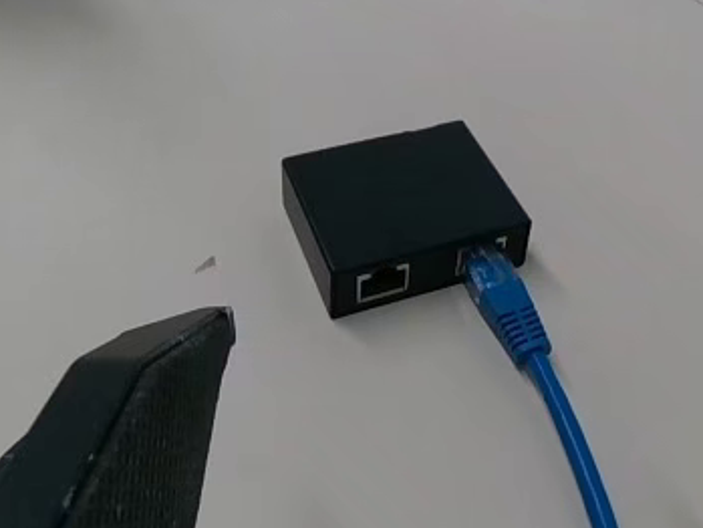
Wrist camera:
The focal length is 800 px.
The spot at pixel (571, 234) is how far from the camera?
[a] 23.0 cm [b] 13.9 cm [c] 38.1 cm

a

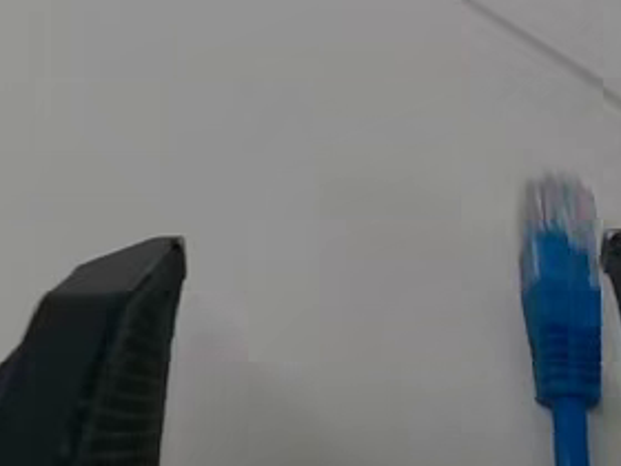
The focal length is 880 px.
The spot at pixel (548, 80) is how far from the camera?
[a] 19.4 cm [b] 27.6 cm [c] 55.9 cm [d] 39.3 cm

a

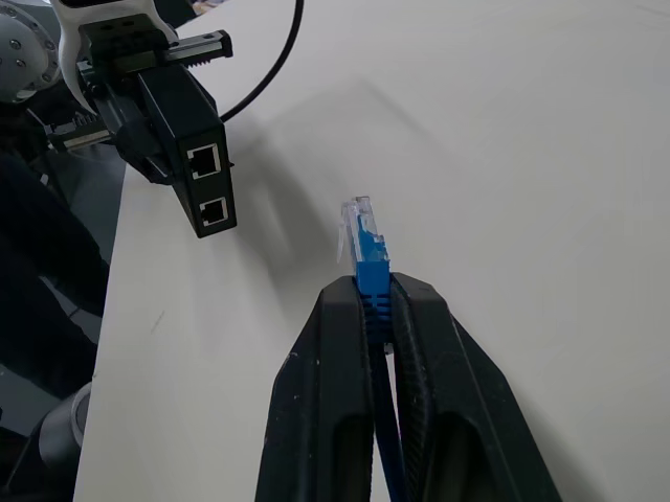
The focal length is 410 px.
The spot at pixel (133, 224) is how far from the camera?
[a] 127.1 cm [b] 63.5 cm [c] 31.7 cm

c

